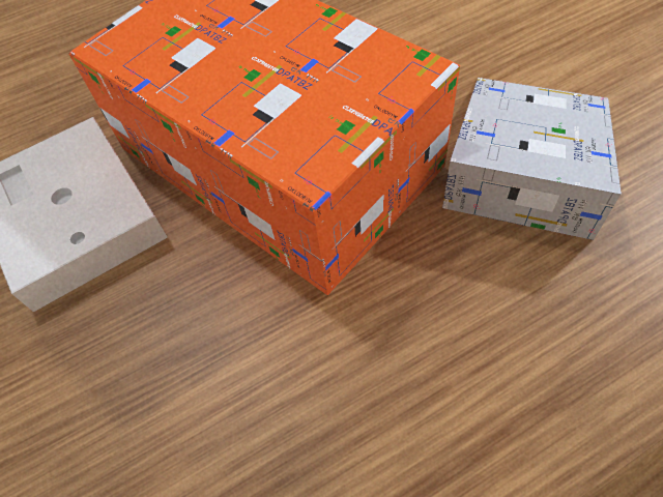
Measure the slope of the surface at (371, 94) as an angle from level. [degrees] 0
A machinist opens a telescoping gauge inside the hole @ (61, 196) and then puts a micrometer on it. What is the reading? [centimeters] 1
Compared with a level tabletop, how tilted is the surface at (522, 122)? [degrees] 20
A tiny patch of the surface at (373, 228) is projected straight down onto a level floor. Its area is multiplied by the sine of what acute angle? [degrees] 0
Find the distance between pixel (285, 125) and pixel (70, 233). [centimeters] 13
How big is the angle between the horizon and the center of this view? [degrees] 58
